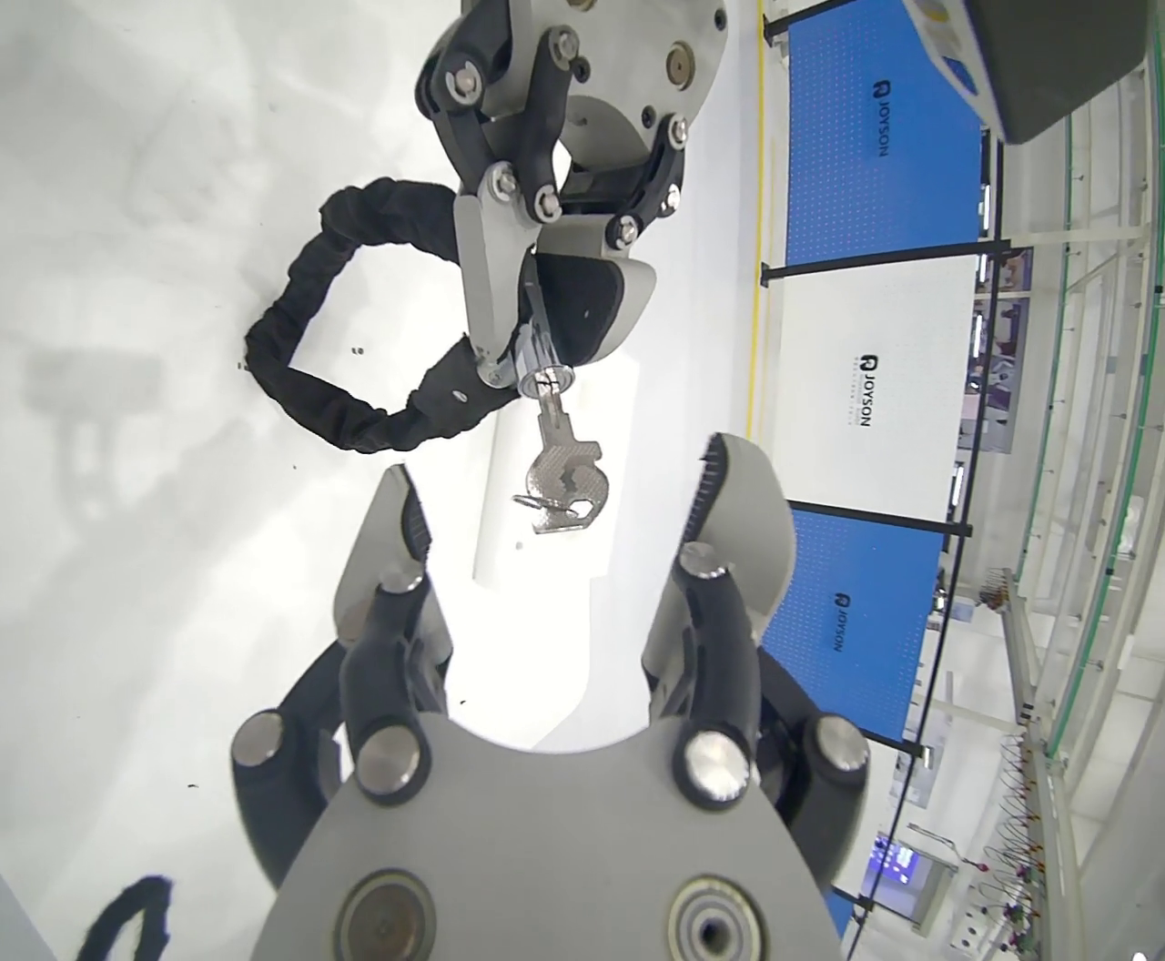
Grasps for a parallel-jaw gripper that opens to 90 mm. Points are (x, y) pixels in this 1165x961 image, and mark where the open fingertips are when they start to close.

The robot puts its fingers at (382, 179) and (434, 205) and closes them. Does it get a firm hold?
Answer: No

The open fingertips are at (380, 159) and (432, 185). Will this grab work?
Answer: No

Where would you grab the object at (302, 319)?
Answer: [[384, 325], [436, 334]]

